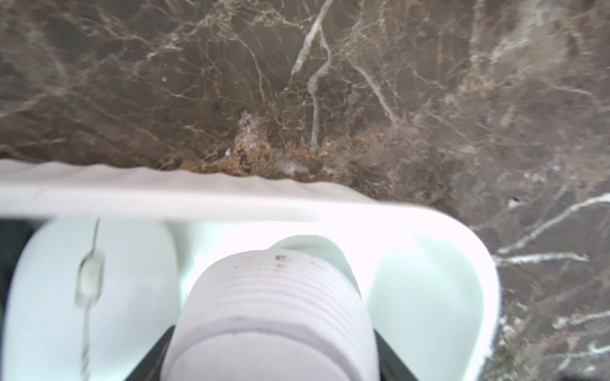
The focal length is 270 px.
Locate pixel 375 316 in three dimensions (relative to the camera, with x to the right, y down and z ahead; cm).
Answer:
(4.0, 6.9, 16.8)

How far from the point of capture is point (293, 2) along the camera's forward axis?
0.111m

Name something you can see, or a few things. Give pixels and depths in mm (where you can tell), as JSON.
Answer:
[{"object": "storage box", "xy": [144, 197]}, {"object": "white mouse", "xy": [81, 303], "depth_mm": 88}]

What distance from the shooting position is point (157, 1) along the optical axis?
9.5 centimetres

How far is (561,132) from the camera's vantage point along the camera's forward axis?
182 mm

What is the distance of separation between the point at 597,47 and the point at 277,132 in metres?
0.184

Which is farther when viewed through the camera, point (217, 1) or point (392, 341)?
point (392, 341)

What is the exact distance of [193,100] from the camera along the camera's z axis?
10.9 cm

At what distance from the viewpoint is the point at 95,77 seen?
9.5 cm

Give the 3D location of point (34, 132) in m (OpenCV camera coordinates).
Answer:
(-0.105, -0.021, 0.094)

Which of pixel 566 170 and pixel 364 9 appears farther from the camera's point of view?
pixel 566 170

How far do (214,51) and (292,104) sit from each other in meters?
0.039

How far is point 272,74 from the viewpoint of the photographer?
0.117 meters

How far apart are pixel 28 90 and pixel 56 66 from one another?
0.044 ft

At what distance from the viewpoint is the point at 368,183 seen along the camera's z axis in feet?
0.492

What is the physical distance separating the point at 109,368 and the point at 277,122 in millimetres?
110

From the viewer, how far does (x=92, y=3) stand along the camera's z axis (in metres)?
0.089

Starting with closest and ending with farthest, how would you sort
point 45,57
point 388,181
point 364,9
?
point 45,57, point 364,9, point 388,181
